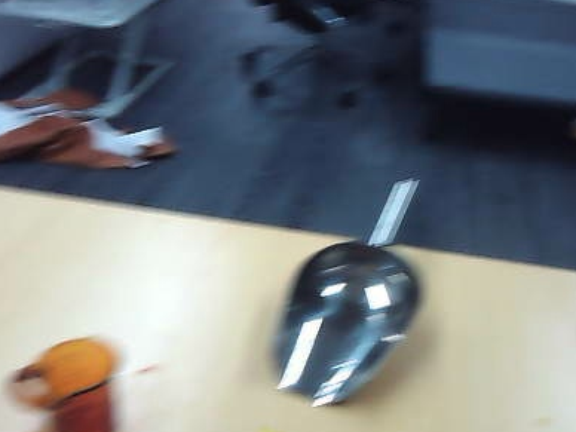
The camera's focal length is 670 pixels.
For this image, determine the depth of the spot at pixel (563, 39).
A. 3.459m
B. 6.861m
A
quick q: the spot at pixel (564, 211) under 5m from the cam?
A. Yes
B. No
A
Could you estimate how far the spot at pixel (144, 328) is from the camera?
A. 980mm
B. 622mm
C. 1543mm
B
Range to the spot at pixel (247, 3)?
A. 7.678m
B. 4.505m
B
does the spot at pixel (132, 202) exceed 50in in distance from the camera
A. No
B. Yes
B
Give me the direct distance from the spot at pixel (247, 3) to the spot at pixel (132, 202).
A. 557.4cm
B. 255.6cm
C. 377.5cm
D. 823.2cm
B
